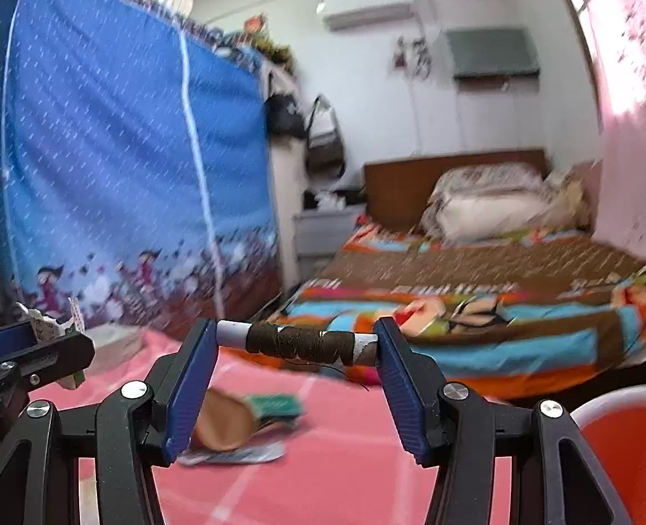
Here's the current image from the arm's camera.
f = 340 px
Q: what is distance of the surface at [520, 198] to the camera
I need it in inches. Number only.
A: 67.6
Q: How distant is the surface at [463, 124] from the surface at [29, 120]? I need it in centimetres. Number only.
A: 257.0
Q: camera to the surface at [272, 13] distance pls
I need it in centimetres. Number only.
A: 250.0
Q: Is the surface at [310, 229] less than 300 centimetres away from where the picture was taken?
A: yes
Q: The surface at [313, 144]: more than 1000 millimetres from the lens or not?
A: yes
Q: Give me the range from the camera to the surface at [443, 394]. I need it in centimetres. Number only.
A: 7.8
